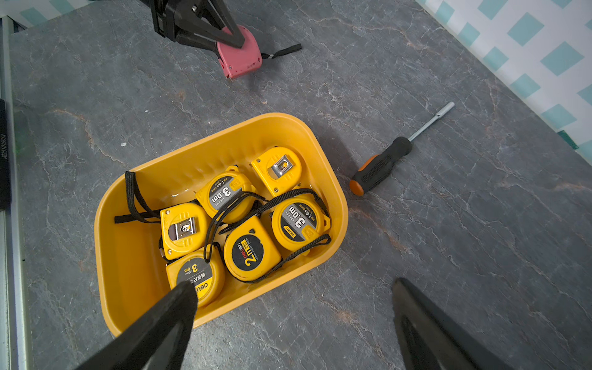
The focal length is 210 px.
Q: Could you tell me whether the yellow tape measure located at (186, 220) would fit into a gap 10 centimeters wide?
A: yes
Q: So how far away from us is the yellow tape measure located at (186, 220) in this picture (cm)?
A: 24.3
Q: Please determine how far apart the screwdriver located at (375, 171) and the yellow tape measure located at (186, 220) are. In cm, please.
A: 23.2
